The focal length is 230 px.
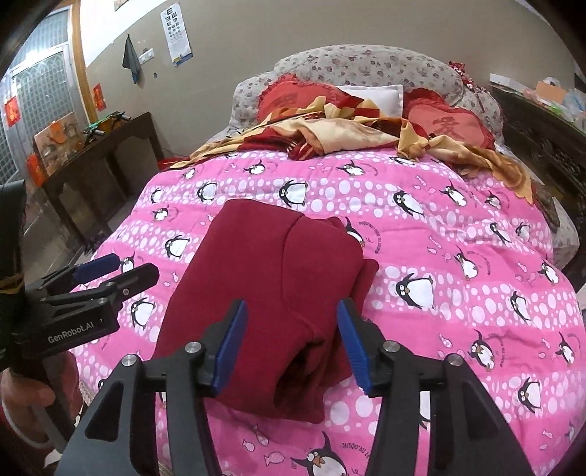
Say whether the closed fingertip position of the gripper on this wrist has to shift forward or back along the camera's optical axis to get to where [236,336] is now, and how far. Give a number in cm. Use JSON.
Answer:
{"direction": "back", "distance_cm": 3.7}

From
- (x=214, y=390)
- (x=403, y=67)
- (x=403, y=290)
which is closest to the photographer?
(x=214, y=390)

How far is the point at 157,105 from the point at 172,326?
6.220 feet

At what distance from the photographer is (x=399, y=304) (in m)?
0.238

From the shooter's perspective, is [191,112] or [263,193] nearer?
[263,193]

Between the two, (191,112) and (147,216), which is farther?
(191,112)

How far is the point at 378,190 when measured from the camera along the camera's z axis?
12.81 inches

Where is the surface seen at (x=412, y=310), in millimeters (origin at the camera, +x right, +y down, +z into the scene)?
(137, 75, 228)

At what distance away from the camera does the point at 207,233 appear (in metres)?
0.292

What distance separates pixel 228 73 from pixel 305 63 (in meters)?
0.635

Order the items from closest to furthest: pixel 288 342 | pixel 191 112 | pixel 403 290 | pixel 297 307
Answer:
1. pixel 288 342
2. pixel 297 307
3. pixel 403 290
4. pixel 191 112

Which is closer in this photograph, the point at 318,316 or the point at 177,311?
the point at 318,316

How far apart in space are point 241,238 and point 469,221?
36.2cm

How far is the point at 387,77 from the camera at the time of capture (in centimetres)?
69.8

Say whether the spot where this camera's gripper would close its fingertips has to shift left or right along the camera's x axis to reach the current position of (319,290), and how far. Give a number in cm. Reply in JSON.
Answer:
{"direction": "right", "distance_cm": 2.3}

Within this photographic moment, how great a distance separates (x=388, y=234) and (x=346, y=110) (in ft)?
1.418

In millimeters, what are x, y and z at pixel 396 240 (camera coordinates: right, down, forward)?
(141, -7, 288)

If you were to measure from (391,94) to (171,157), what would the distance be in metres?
1.738

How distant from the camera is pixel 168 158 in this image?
1.658 metres

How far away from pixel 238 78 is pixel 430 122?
1.139 meters

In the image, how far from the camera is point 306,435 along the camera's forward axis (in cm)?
15.5

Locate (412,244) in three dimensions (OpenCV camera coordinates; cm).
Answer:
(16.3, -0.3, 27.8)

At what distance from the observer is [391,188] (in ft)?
1.057

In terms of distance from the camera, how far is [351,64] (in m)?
0.717

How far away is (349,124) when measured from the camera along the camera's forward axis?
0.432 meters

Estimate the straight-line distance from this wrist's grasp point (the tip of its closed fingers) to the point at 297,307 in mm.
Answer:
73

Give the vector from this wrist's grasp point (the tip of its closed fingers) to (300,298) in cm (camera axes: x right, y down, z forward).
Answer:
(0.5, 1.3, 7.7)
